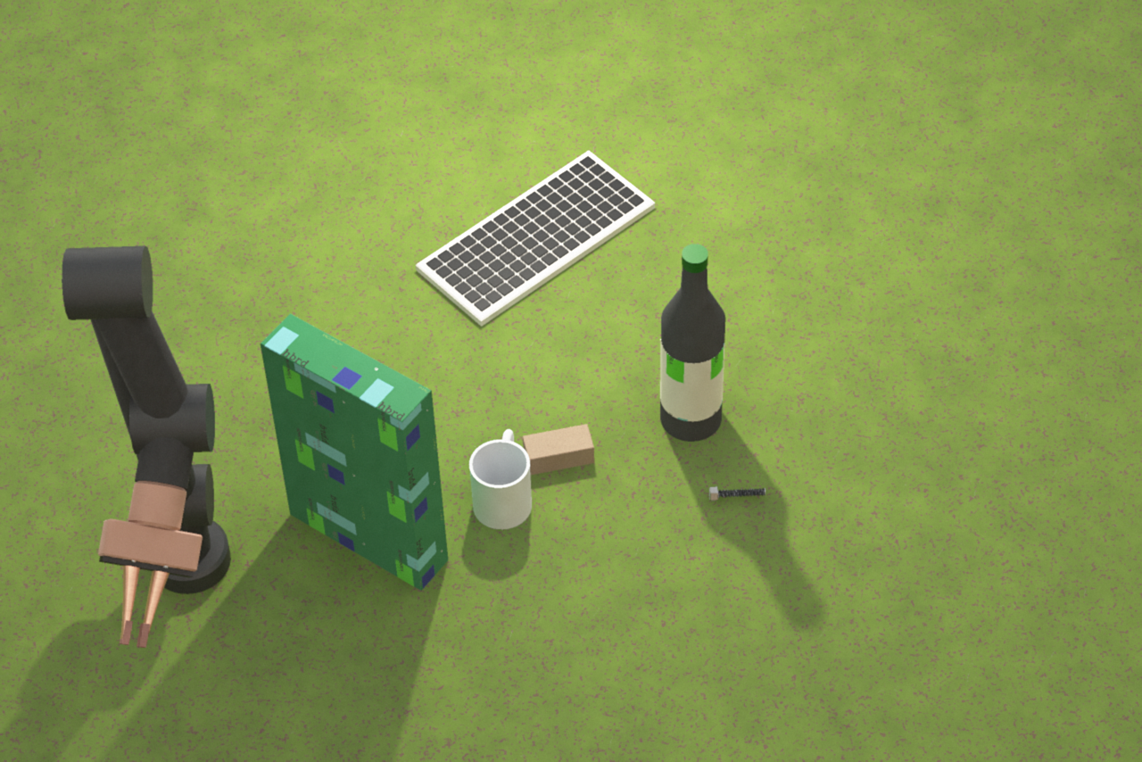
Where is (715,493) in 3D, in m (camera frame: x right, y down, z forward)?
(0.172, 0.135, 3.109)

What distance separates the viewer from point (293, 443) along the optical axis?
298.6 centimetres

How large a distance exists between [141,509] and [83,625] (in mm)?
424

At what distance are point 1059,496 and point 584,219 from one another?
28.39 inches

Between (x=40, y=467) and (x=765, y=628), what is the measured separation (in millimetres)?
906

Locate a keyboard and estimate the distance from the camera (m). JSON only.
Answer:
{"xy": [534, 237], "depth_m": 3.376}

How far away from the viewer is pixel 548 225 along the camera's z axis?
3386 mm

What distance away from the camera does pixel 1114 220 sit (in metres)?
3.394

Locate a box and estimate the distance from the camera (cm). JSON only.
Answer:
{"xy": [558, 449], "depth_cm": 313.4}

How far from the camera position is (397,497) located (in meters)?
2.922

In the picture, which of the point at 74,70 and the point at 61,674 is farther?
the point at 74,70

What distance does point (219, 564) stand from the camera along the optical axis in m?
3.038

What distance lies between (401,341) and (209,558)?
414 mm

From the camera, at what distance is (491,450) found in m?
3.088

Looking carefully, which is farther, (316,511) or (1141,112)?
(1141,112)

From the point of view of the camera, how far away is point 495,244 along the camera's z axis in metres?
3.371

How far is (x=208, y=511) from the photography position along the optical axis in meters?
2.958

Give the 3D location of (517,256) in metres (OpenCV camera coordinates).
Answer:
(-0.070, -0.161, 3.357)

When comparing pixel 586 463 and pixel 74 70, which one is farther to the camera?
pixel 74 70
